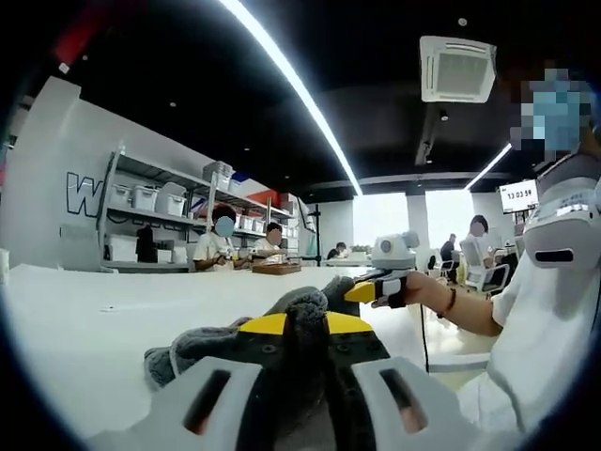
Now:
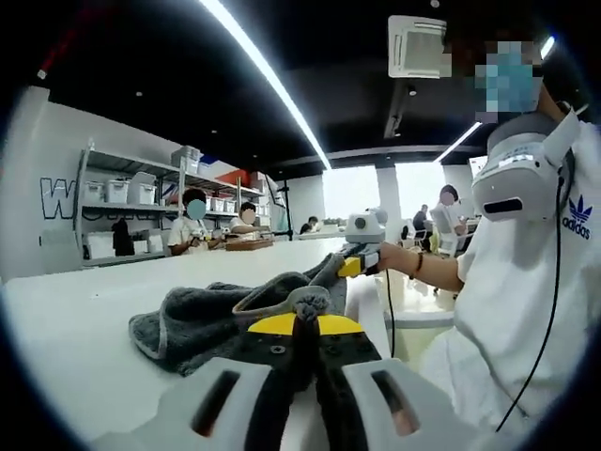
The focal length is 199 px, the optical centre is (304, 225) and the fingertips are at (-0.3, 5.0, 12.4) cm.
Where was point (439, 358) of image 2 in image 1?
[471, 407]
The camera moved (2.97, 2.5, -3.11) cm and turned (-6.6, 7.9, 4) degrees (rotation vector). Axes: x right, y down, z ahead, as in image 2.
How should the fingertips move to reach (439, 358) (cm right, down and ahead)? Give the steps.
In image 1: (471, 407)
Lens distortion: too large to triangulate
Depth ≈ 19.2 cm
Right of the camera ≈ 20.1 cm
Down from the camera ≈ 19.6 cm
From the fingertips = (right, down, depth) - fingertips = (20.1, 19.6, 19.2) - (-0.3, 5.0, 12.4) = (20.4, 14.6, 6.8) cm
Between the fingers? no
